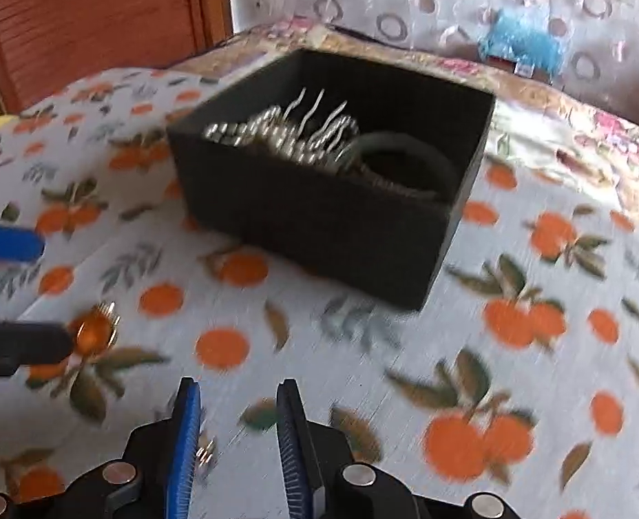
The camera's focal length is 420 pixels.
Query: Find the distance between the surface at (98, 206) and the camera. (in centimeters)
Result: That's 22.6 cm.
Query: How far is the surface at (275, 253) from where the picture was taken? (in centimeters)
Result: It's roughly 19.6 cm from the lens.
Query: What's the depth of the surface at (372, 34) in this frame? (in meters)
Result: That's 1.880 m.
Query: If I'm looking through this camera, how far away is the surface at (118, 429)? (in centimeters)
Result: 13.5 cm from the camera.
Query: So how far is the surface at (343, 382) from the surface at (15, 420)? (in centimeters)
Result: Close to 13.5 cm.
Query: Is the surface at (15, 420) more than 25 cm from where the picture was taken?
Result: no
